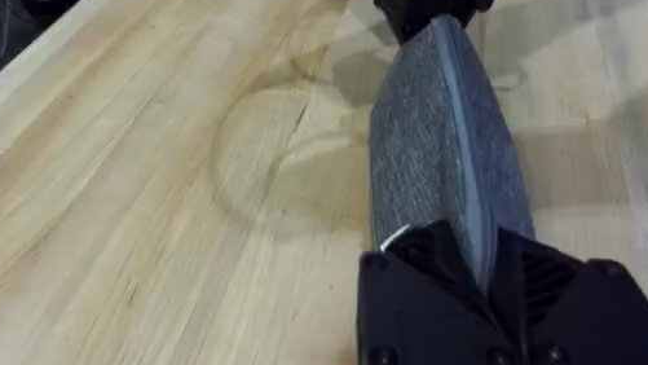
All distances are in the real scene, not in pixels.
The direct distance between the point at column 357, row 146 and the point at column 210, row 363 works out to one hundred seventy-five millimetres.
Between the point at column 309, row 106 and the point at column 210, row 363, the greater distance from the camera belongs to the point at column 309, row 106.
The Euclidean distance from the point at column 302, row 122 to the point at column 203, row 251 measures one hundred twenty-nine millimetres.
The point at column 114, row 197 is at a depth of three hundred forty millimetres.
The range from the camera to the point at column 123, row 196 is three hundred thirty-eight millimetres.
